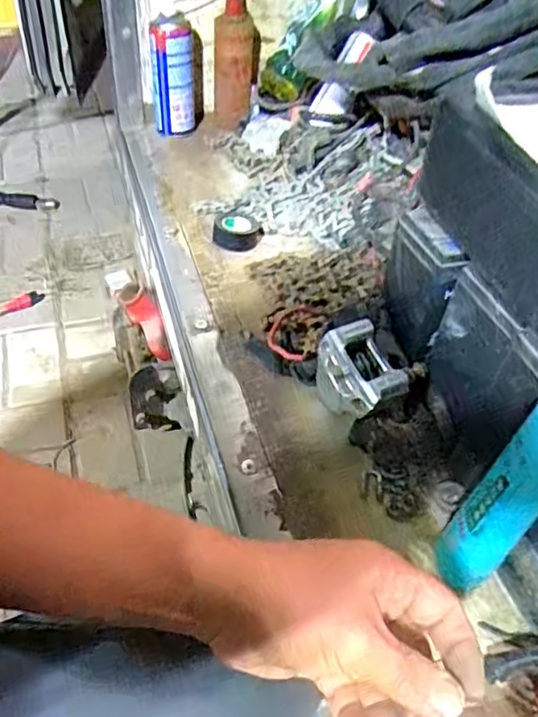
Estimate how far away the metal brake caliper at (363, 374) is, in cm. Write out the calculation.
Endpoints: (331, 412), (408, 369)
Physical size ≈ 8.0 cm
Size in the image = √((408 − 331)² + (412 − 369)²) = 88 px
Focal length ≈ 570 px
Depth = focal length × physical size ÷ size in the image = 570 × 8.0 ÷ 88 = 51.8 cm
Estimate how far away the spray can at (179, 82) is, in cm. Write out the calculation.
Endpoints: (173, 13), (182, 135)
Physical size ≈ 18.2 cm
Size in the image = √((182 − 173)² + (135 − 13)²) = 122 px
Depth = focal length × physical size ÷ size in the image = 570 × 18.2 ÷ 122 = 85.0 cm
